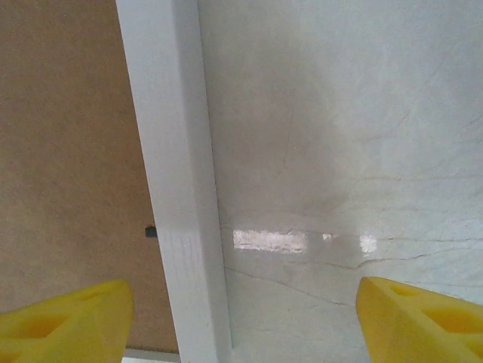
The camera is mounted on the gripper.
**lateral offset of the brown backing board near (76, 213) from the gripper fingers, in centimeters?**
That's 7.8 cm left.

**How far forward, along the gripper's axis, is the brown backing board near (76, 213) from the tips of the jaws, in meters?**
I'd say 0.050 m.

